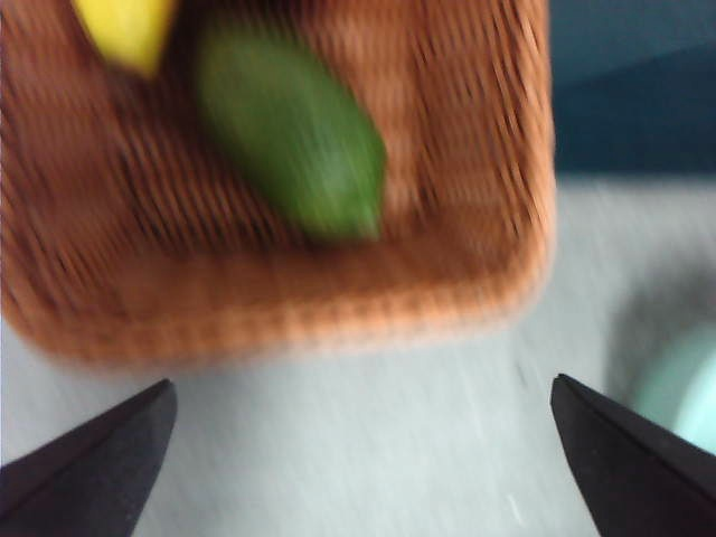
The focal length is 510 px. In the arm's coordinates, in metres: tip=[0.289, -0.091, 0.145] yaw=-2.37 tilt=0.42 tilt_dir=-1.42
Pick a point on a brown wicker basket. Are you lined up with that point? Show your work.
Brown wicker basket: at (448, 270)
Spot straight below the gripper: (326, 347)
Offset right in the picture ≈ 0.053 m
Offset up in the picture ≈ 0.027 m
Picture right, in the arm's axes = (cos(yaw), sin(yaw)) = (cos(-2.37), sin(-2.37)) = (-0.717, -0.697)
Picture up, in the arm's axes = (-sin(yaw), cos(yaw)) = (0.697, -0.717)
Move = offset right * picture right + offset up * picture up = 0.053 * (-0.717, -0.697) + 0.027 * (0.697, -0.717) = (-0.019, -0.056) m
Target = tip + move = (0.289, -0.091) + (-0.019, -0.056) = (0.270, -0.147) m
Distance to move = sqrt((-0.019)^2 + (-0.056)^2) = 0.059 m
Lined up (within 0.02 m)? 0.059 >= 0.02, so no
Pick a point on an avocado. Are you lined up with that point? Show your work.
Avocado: at (293, 128)
Spot straight below the gripper: (326, 347)
Offset right in the picture ≈ -0.011 m
Offset up in the picture ≈ 0.078 m
Picture right, in the arm's axes = (cos(yaw), sin(yaw)) = (cos(-2.37), sin(-2.37)) = (-0.717, -0.697)
Picture up, in the arm's axes = (-sin(yaw), cos(yaw)) = (0.697, -0.717)
Move = offset right * picture right + offset up * picture up = -0.011 * (-0.717, -0.697) + 0.078 * (0.697, -0.717) = (0.062, -0.048) m
Target = tip + move = (0.289, -0.091) + (0.062, -0.048) = (0.351, -0.139) m
Distance to move = sqrt(0.062^2 + (-0.048)^2) = 0.078 m
Lined up (within 0.02 m)? 0.078 >= 0.02, so no
